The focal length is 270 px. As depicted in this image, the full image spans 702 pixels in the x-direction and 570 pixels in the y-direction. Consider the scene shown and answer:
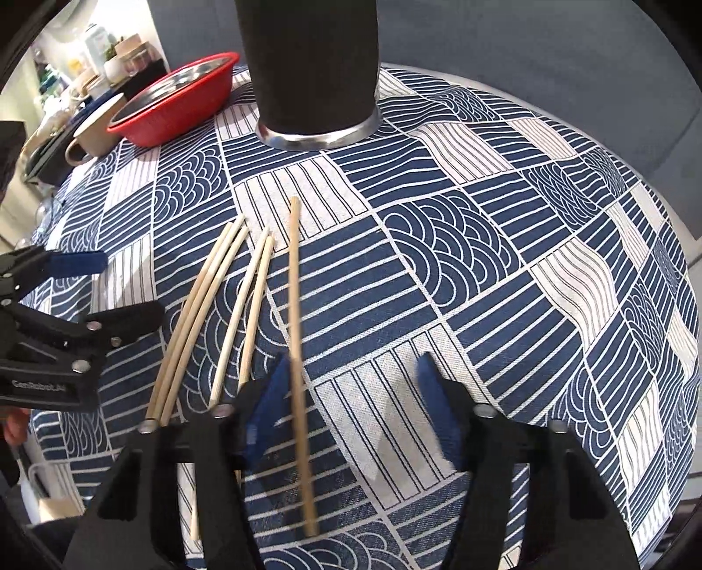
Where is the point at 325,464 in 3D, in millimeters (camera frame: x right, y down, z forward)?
(-11, 80, 107)

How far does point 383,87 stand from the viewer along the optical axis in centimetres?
24.7

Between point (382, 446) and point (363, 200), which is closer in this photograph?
point (382, 446)

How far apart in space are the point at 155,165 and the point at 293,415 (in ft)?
0.90

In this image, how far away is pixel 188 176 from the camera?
0.622 ft

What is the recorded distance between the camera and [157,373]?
0.12 m

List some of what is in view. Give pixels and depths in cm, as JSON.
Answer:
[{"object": "patterned tabletop", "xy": [505, 246], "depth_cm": 15.3}]

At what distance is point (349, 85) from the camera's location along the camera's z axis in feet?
0.51

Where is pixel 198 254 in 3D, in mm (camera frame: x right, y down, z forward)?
(-98, -25, 155)

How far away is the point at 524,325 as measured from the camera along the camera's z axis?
131 millimetres

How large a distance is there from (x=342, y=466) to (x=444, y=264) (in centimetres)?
12.0

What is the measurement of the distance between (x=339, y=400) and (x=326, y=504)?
5.4 cm

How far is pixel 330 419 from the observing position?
0.381 ft

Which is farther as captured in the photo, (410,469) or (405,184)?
(405,184)

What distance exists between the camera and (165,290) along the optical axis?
14.6 centimetres

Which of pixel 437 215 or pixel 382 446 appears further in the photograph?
pixel 437 215

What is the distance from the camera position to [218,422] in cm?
6.8

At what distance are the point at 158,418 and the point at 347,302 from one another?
0.13m
